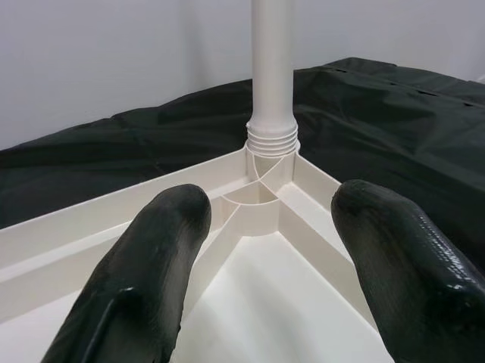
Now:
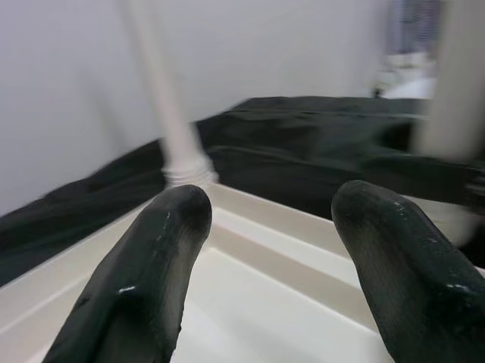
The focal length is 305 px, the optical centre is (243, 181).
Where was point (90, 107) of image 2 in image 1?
[178, 29]
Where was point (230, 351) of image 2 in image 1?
out of view
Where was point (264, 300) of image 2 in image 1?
[326, 330]
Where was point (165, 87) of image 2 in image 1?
[274, 20]
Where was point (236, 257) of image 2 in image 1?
[303, 258]
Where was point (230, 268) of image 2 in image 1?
[293, 269]
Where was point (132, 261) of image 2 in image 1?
on the gripper
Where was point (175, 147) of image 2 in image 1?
[264, 101]
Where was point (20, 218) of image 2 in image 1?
[86, 134]
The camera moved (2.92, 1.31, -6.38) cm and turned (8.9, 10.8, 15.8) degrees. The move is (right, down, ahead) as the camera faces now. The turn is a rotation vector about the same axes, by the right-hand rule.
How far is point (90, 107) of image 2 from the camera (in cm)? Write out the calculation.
Match in image 1: (178, 29)
Lens distortion: small
Without the rotation = (178, 29) rotated by (-8.9, -10.8, -15.8) degrees = (87, 106)
Parallax in x = 87 - 90 = -3 px, too small to triangulate
Depth ~ 48.4 cm
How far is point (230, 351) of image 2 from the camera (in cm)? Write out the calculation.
Match in image 1: out of view, so can't triangulate
Depth ~ 21.7 cm
